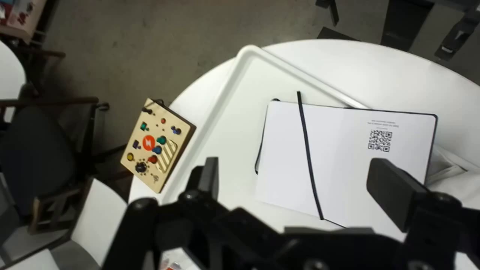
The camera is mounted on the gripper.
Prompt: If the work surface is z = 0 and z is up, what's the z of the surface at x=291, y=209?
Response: It's 1.8 cm up.

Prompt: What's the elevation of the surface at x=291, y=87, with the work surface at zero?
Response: It's 0.0 cm up.

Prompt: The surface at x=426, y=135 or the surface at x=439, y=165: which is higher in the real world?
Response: The surface at x=426, y=135 is higher.

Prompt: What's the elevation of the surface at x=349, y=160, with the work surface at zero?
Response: It's 3.1 cm up.

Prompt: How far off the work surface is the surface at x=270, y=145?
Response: It's 2.0 cm up.

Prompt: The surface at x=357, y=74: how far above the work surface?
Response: It's 0.0 cm up.

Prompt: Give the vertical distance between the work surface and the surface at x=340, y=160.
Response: It's 2.5 cm up.

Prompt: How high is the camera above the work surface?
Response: The camera is at 57.1 cm.

